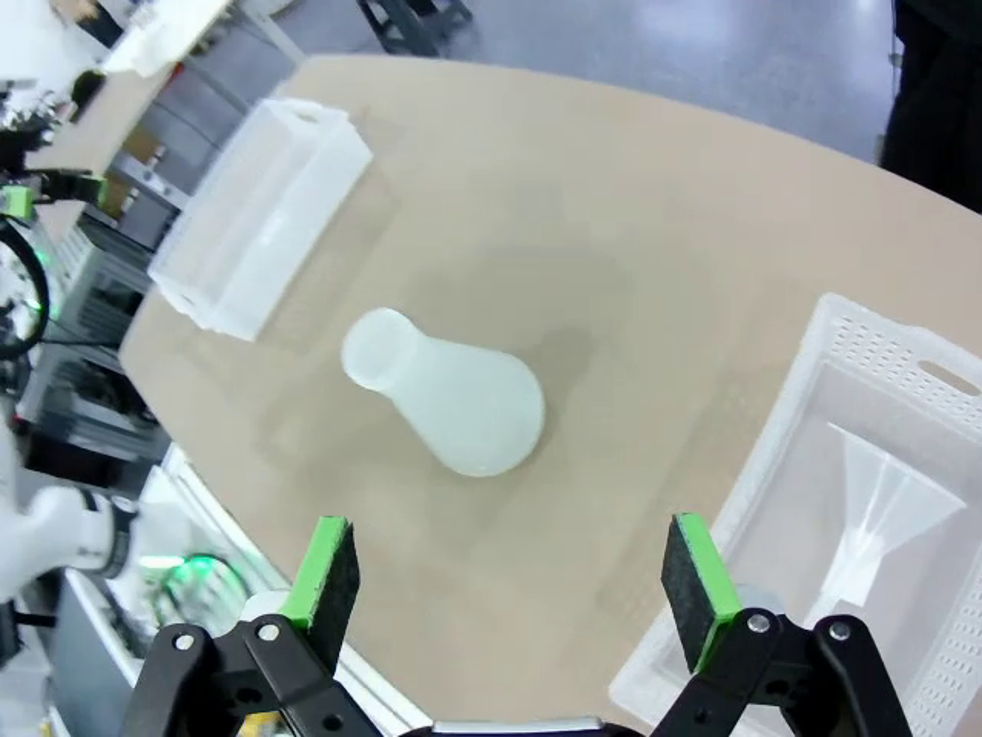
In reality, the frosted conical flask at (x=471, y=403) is 72 millimeters wide.
